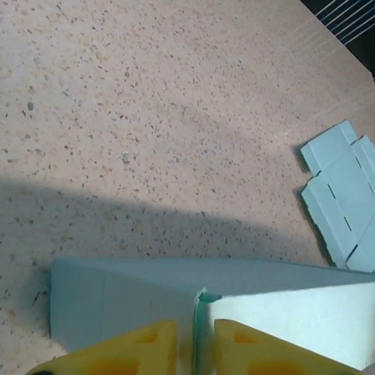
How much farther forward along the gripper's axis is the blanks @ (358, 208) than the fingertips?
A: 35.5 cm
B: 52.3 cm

A

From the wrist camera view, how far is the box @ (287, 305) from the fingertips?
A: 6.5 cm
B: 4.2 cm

B

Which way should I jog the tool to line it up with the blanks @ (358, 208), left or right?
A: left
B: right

B

